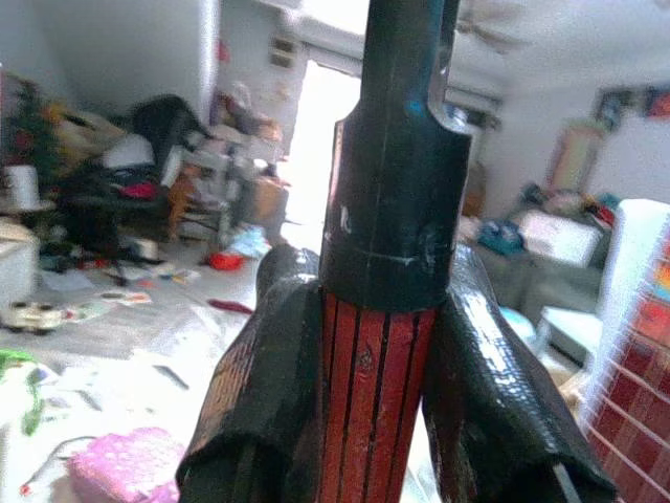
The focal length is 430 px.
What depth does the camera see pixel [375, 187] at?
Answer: I'd say 6.5 centimeters.
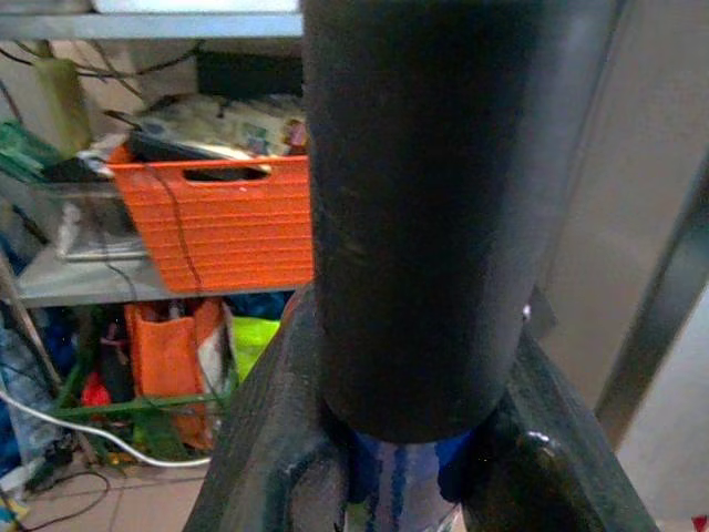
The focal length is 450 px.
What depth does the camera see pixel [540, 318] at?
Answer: I'd say 79.6 centimeters.
